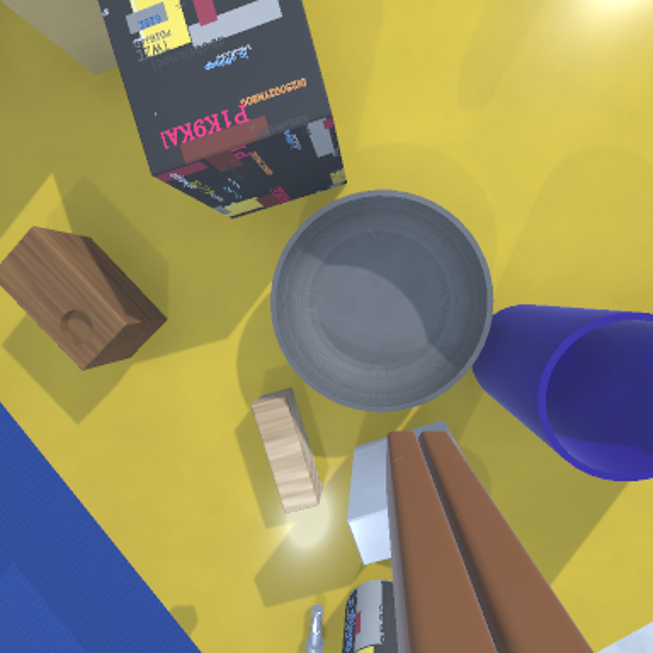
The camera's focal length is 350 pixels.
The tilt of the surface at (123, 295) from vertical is 0 degrees.
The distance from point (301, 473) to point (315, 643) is 0.134 m.
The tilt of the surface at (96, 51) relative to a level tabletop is 90 degrees.
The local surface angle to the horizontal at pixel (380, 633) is 90 degrees.
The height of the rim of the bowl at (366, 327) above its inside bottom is 0.030 m.
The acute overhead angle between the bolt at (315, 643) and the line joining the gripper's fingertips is 85 degrees.
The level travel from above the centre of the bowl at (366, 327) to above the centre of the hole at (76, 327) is 0.178 m.
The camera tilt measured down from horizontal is 81 degrees.
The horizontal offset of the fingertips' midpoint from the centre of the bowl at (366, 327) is 0.034 m.
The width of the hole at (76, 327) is 0.020 m.
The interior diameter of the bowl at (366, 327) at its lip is 0.118 m.
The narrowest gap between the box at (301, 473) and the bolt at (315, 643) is 0.083 m.
